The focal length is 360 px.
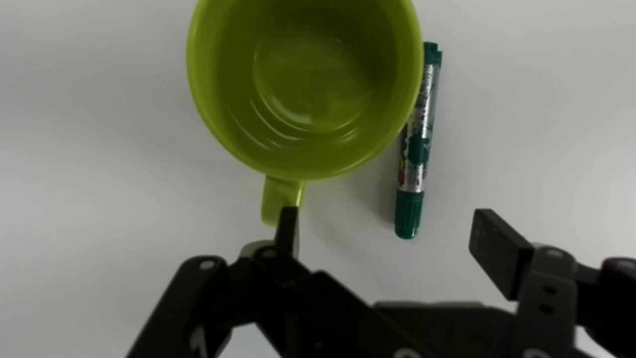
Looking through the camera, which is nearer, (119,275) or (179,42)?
(179,42)

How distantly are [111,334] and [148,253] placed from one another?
0.08 m

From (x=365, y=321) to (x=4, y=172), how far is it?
0.933ft

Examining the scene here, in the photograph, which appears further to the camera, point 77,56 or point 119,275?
point 119,275

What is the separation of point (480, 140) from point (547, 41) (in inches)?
2.63

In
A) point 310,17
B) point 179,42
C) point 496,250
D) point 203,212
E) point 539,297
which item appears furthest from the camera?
point 203,212

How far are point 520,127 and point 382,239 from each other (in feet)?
0.37

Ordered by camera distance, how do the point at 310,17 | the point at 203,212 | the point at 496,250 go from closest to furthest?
1. the point at 496,250
2. the point at 310,17
3. the point at 203,212

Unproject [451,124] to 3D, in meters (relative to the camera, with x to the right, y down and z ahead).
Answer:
(0.082, -0.035, 0.228)

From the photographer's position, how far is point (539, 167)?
0.23 metres

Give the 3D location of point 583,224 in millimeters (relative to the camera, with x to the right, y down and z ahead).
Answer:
(175, 29, 242)

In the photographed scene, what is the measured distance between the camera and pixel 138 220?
0.837ft

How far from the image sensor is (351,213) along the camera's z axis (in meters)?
0.25

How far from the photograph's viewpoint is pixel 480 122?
22.7 cm

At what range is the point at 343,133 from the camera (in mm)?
209

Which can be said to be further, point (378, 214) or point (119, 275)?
point (119, 275)

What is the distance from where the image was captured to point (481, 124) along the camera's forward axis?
0.23 m

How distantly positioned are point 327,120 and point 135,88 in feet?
0.41

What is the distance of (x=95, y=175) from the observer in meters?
0.25

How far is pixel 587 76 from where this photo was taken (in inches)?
8.55

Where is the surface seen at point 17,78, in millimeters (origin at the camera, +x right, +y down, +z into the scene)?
(-192, -65, 232)

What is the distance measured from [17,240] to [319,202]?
0.725 feet

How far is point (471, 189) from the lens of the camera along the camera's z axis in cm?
23.9
